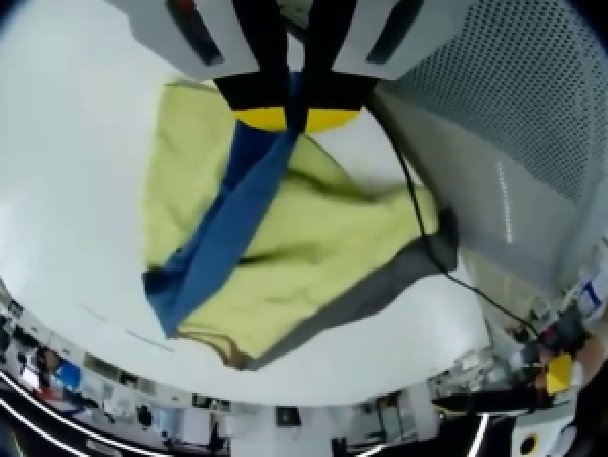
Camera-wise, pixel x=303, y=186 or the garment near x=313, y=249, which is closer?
Pixel x=303, y=186 is closer to the camera.
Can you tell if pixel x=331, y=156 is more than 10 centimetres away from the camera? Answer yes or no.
Yes.
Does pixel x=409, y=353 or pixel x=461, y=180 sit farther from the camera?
My answer is pixel x=409, y=353.
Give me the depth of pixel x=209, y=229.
Somewhere near 17.3 centimetres.
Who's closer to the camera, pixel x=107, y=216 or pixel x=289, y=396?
Closer: pixel x=107, y=216
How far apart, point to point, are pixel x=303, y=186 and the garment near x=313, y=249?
Best guess: 7.2 centimetres.
